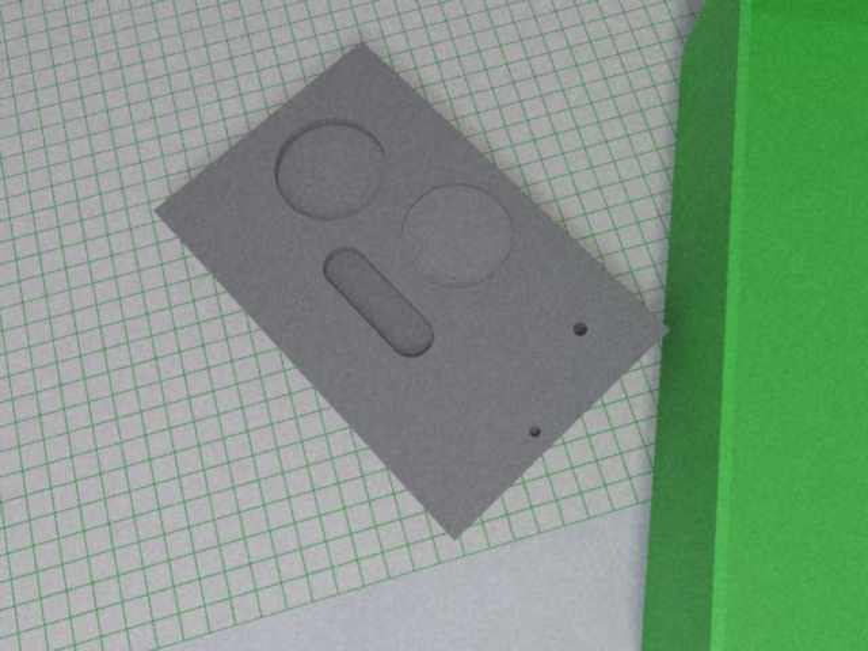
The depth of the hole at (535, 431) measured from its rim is 0.6 cm.
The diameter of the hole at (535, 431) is 0.5 cm.
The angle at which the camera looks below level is 75 degrees.
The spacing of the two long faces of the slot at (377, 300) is 1.9 cm.
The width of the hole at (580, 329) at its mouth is 0.6 cm.
